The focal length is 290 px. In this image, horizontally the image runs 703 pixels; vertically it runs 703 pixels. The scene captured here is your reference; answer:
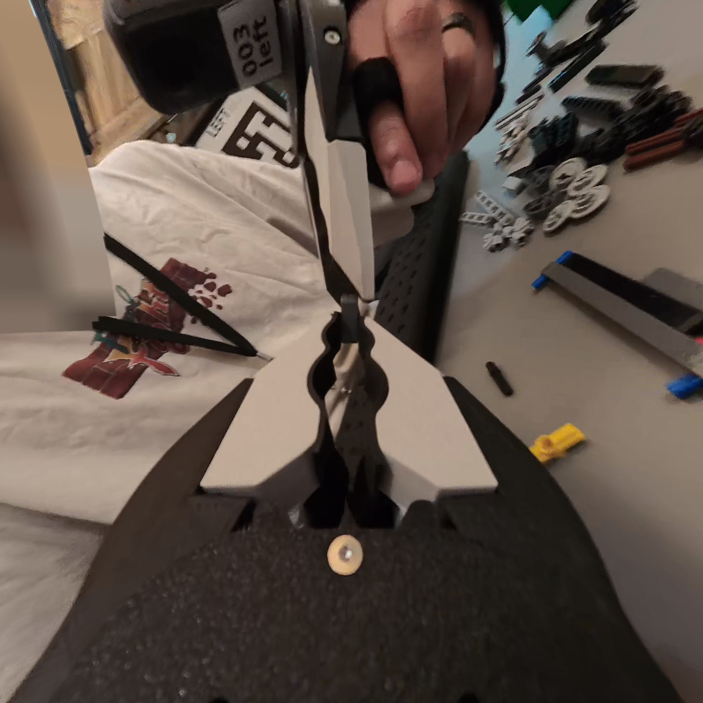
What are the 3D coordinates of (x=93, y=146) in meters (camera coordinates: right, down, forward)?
(-2.848, -2.263, 3.252)

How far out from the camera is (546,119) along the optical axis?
0.240 metres

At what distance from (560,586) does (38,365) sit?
1.193ft

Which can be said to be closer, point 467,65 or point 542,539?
point 542,539

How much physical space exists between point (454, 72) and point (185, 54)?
0.132 metres

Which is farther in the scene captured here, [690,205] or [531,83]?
[531,83]

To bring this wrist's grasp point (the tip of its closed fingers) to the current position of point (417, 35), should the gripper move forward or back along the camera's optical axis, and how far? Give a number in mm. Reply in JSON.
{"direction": "back", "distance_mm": 38}

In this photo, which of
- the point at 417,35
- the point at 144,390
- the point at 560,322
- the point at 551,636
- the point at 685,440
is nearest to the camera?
the point at 551,636

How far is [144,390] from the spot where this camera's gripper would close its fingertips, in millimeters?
230

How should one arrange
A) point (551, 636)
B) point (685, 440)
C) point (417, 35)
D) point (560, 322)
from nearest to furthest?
1. point (551, 636)
2. point (685, 440)
3. point (417, 35)
4. point (560, 322)

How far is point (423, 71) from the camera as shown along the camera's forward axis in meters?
0.119

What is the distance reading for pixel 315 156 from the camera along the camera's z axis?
0.464 feet

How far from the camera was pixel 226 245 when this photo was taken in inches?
13.22

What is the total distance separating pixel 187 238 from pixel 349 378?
0.235 metres

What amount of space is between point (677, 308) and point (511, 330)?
74 mm

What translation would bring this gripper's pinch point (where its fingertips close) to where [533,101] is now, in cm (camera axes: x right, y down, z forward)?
(17.0, -21.7, 12.2)

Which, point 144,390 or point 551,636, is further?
point 144,390

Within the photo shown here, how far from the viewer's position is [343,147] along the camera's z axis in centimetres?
12.0

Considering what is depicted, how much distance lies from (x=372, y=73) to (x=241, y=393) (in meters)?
0.140

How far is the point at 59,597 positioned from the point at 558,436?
1.169ft

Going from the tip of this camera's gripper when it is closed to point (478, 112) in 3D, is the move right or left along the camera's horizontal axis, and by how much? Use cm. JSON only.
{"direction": "right", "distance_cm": 6.9}

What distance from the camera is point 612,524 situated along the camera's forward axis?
98mm

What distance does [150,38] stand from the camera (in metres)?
0.135

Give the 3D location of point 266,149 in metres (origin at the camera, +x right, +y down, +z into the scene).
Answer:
(-0.197, -0.463, 0.678)

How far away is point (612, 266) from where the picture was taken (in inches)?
5.48

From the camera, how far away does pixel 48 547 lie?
23.2 cm

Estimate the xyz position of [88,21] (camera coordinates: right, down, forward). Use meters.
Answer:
(-2.326, -2.918, 2.604)
